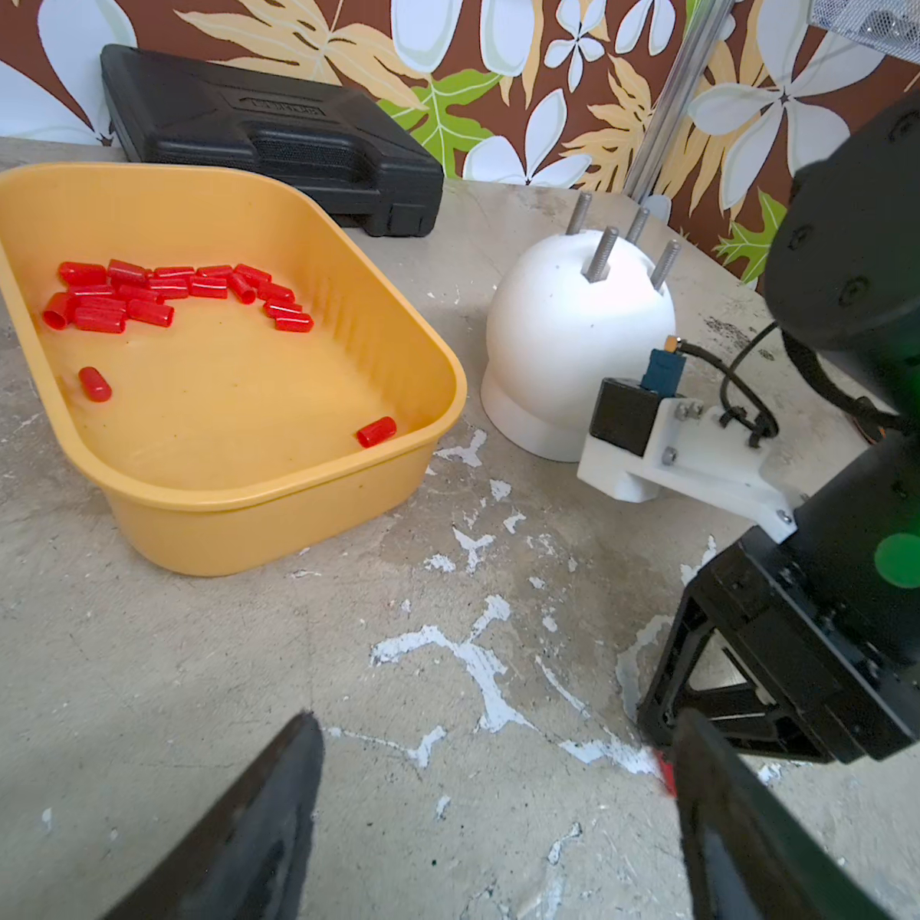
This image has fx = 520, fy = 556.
**Give your best guess for how wide the yellow tray located at (x=228, y=464) is. I need it in centimetres. Tell me briefly.**
Looks like 16.9 centimeters.

**Next, the distance between the yellow tray located at (x=228, y=464) and the protruding screw located at (x=596, y=270). I need it in centimetres. Answer in a sentence.**
My estimate is 21.1 centimeters.

**How far from the camera would you say the protruding screw located at (x=596, y=270) is in centimetres? Answer in a sentence.**
It's 27.4 centimeters away.

